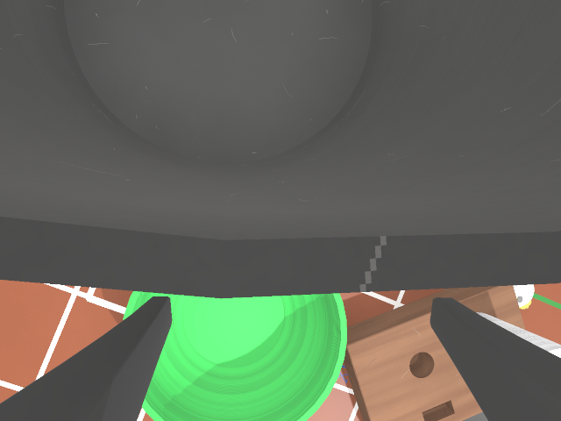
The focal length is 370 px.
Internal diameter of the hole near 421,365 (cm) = 1.4
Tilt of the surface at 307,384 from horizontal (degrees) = 69
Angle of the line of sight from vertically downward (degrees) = 10
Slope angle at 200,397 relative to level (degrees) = 57
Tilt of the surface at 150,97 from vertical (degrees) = 90
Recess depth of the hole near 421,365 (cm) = 1.5
